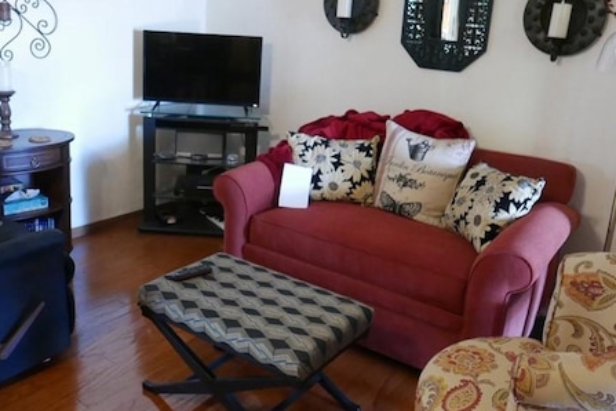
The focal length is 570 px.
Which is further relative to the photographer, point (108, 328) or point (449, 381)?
point (108, 328)

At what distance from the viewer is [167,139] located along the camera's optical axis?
3984 millimetres

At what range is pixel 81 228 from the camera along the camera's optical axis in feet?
11.9

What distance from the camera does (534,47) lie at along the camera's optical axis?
2.89 meters

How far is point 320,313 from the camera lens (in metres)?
2.00

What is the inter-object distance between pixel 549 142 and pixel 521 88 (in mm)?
306

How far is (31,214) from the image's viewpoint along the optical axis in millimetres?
2944

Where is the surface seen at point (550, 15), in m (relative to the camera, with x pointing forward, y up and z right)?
(2.80, 0.92, 1.17)

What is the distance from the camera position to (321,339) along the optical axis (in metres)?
1.87

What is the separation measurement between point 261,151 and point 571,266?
255 cm

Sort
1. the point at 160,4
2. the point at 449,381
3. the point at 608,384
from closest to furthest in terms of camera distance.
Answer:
the point at 608,384, the point at 449,381, the point at 160,4

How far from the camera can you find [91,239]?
3568 millimetres

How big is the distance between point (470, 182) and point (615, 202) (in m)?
0.60

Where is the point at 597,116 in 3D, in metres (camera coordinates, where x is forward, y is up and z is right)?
(2.80, 0.43, 1.38)

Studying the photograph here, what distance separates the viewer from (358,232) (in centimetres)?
261

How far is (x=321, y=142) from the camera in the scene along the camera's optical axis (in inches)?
121

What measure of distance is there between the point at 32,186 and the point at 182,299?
1.64 m

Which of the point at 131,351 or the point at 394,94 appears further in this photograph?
the point at 394,94

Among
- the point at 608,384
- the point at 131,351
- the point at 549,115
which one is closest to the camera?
the point at 608,384

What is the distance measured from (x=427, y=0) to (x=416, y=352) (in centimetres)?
188

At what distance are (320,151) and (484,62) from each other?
0.98 meters

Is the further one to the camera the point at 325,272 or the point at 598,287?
the point at 325,272

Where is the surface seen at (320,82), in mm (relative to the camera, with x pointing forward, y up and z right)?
(3652, 793, 78)
